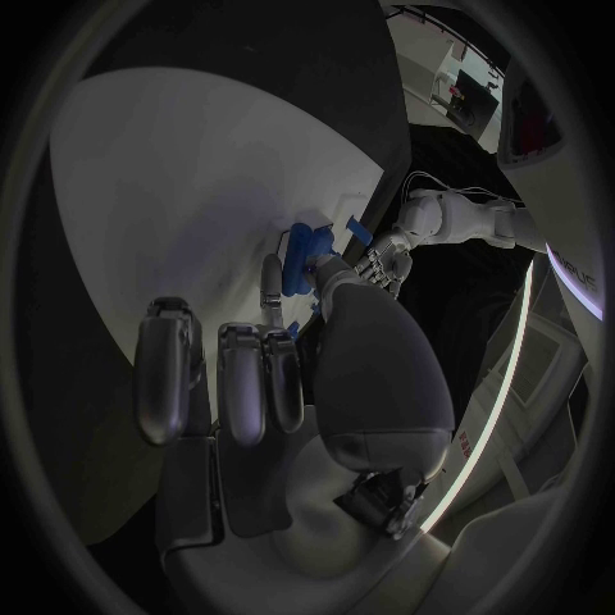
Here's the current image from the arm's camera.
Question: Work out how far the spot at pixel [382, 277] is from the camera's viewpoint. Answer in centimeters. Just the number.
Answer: 37.0

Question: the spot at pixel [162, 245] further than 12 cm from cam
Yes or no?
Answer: No.

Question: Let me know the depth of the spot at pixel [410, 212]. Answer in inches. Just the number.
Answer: 12.5

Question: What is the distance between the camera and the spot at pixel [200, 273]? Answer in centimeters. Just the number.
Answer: 10.7

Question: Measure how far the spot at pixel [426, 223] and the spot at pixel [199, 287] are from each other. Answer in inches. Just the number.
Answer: 16.6

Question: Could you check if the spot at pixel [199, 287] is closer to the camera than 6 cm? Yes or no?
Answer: No.

